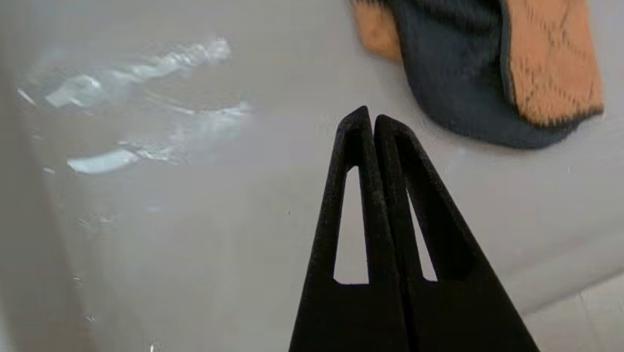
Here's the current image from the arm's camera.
What's the distance from my viewpoint to the towel at 470,15?
[A] 4.3 inches
[B] 2.1 inches
[C] 1.0 inches
[D] 9.1 inches
D
How far apart, point to point, are point 495,15 and the towel at 470,15?
[A] 1.0 inches
[B] 0.5 inches
[C] 3.9 inches
[D] 1.9 inches
B
Next, the distance between point 25,299 and point 538,256.
[A] 9.5 inches
[B] 17.5 inches
[C] 32.1 inches
[D] 5.2 inches
A
Where along the depth axis is point 442,90, counting from the camera?
[A] 9.5 inches
[B] 21.0 inches
A
